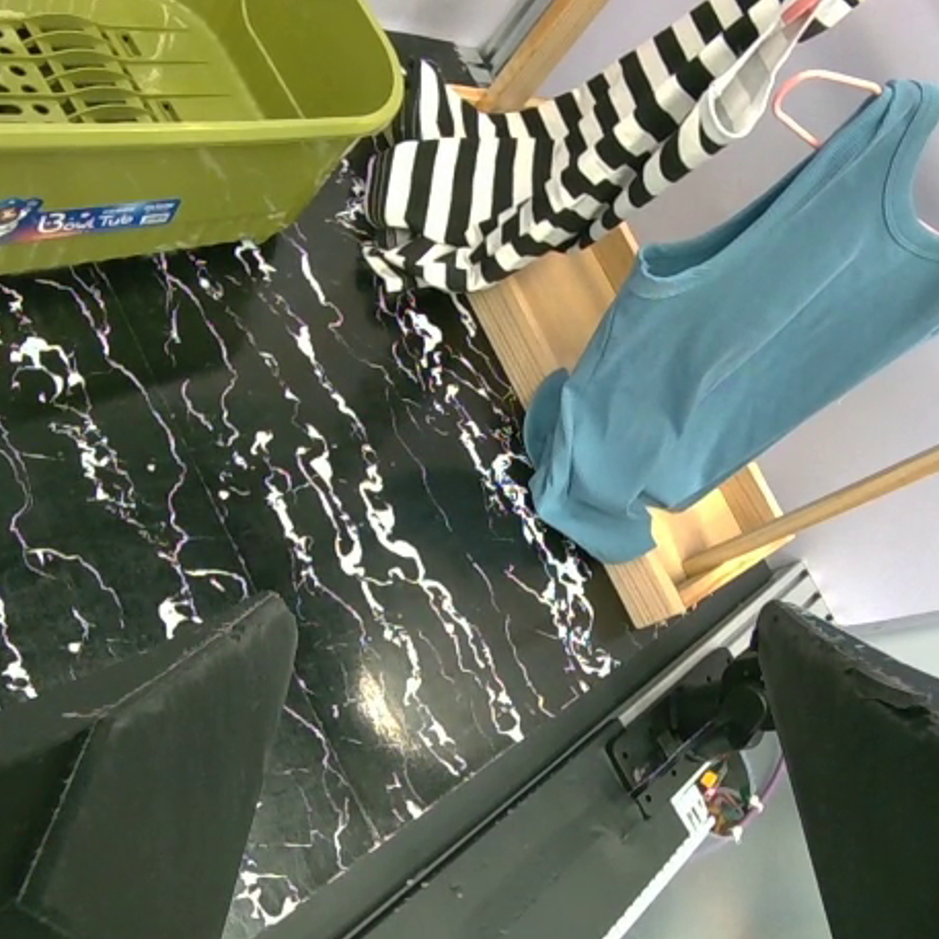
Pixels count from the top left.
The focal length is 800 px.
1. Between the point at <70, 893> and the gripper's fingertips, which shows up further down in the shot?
The point at <70, 893>.
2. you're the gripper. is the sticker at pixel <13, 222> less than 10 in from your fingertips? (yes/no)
No.
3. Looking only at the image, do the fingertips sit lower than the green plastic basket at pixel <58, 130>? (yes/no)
Yes.
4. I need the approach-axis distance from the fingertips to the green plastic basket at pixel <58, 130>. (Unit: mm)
About 307 mm.
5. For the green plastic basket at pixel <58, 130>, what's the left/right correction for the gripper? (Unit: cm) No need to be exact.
Left 24 cm.
